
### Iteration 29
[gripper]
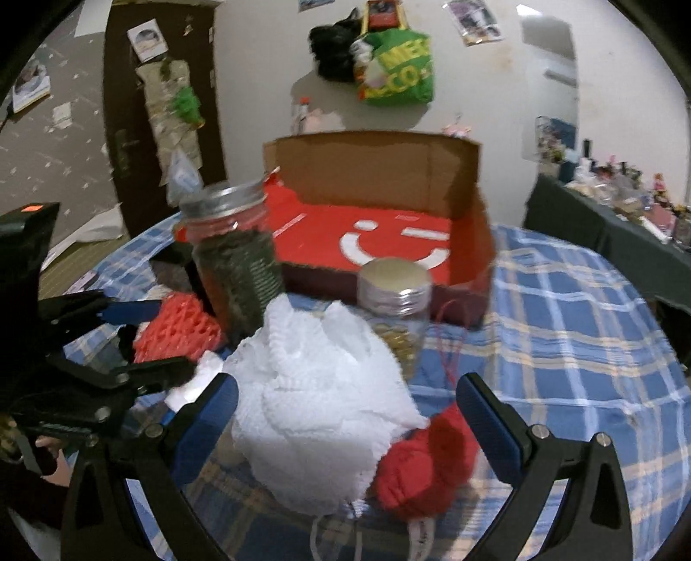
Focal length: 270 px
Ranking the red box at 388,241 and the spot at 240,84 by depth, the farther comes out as the spot at 240,84.
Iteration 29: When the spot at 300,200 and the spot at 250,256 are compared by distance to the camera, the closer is the spot at 250,256.

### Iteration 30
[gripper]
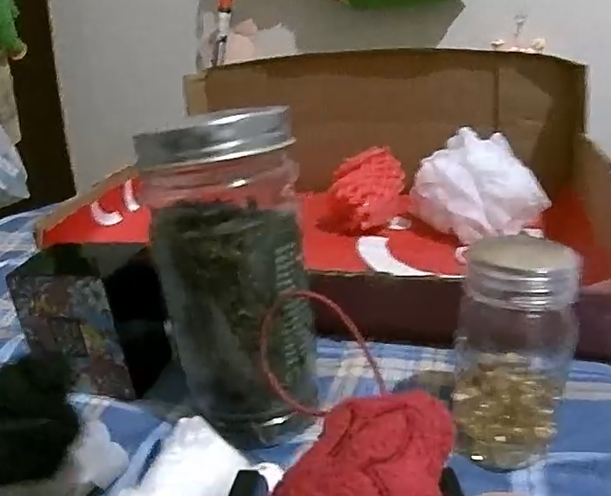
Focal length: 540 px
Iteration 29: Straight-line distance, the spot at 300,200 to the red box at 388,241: 22.9 centimetres.
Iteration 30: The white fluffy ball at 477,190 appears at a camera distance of 36.3 centimetres.
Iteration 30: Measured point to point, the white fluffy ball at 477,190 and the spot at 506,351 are 21.9 centimetres apart.
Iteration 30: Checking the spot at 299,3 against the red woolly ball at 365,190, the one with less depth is the red woolly ball at 365,190.
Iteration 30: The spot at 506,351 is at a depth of 16.5 centimetres.
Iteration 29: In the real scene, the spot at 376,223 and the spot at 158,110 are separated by 137.7 centimetres, point to point.
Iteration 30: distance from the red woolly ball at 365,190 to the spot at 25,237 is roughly 38.4 centimetres
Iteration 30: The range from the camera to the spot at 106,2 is 146.3 centimetres.
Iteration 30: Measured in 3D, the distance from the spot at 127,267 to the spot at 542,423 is 18.4 centimetres.
